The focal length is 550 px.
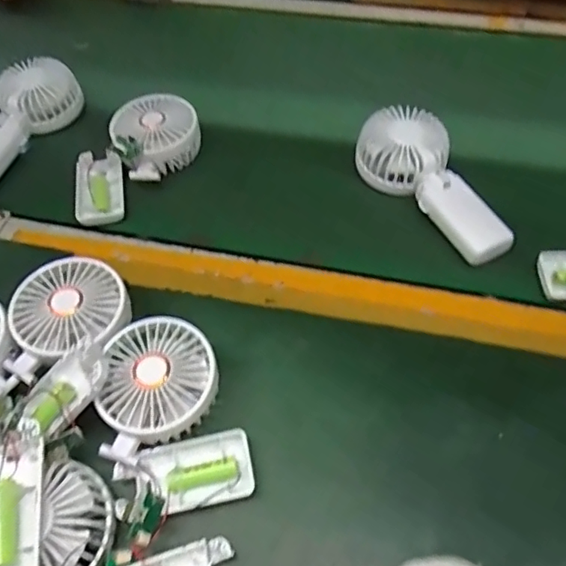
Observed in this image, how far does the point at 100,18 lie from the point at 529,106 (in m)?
0.58

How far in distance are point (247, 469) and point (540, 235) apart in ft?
1.06

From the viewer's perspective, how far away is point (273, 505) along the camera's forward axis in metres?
0.38

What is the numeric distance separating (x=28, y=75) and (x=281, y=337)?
1.379 ft

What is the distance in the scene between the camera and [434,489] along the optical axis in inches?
15.04

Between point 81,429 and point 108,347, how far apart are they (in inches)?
2.44

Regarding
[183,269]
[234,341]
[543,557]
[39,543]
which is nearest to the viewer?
[39,543]

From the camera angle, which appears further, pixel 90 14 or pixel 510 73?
pixel 90 14

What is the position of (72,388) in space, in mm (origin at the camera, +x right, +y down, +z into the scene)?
(-149, 75, 388)

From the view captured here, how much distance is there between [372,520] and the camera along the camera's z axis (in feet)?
1.23

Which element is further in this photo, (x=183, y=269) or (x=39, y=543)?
(x=183, y=269)

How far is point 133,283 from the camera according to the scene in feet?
1.60

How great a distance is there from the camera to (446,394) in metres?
0.41

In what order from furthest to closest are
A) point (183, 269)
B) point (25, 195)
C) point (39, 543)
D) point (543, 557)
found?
point (25, 195)
point (183, 269)
point (543, 557)
point (39, 543)

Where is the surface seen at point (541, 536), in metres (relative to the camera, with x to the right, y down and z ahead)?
(0.172, 0.169, 0.365)

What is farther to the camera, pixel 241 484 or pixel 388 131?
pixel 388 131

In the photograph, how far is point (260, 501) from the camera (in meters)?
0.38

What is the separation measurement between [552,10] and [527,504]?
626 millimetres

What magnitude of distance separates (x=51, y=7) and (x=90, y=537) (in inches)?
27.65

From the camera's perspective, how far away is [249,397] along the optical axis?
41.3 centimetres

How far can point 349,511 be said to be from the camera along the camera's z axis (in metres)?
0.38

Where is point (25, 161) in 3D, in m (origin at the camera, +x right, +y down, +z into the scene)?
(-0.277, -0.131, 0.590)

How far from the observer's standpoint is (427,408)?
15.99 inches
